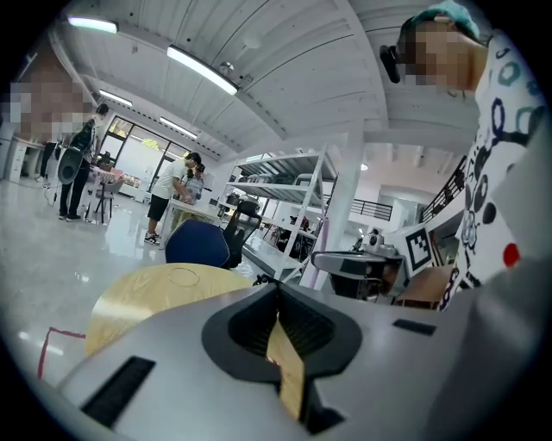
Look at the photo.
[INFO] pixel column 312, row 164 depth: 5.2 feet
[INFO] pixel column 212, row 220 depth from viewpoint: 7.3 feet
[INFO] pixel column 172, row 224 depth from viewpoint: 7.4 feet
[INFO] pixel column 302, row 111 distance from viewpoint: 6.2 feet
[INFO] camera proximity pixel column 196, row 130 vs pixel column 384, row 156: pixel column 196, row 130
